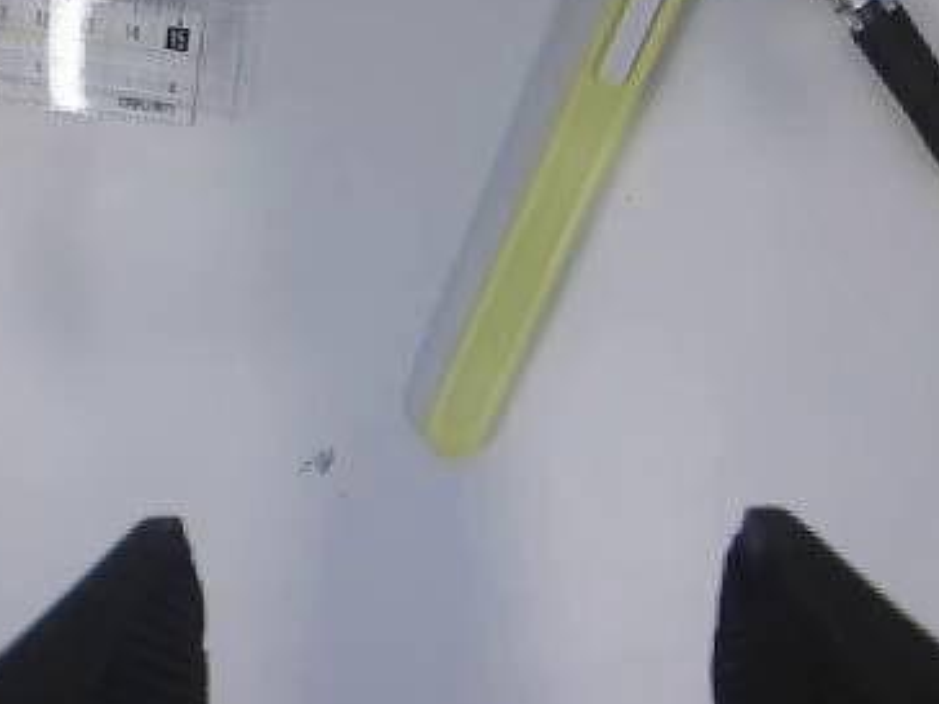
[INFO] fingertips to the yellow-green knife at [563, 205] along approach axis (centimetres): 16.1
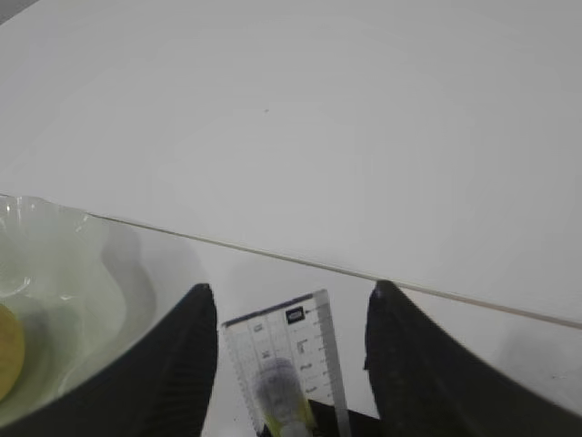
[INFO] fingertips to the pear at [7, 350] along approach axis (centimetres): 11.3
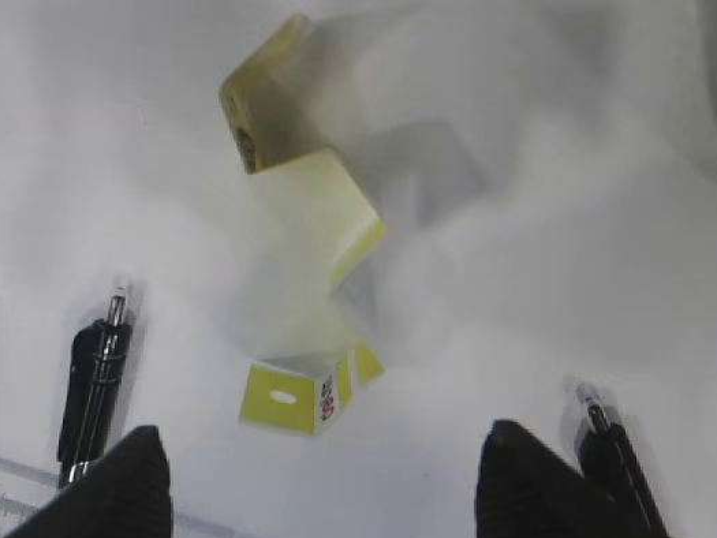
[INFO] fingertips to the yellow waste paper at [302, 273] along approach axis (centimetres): 8.6
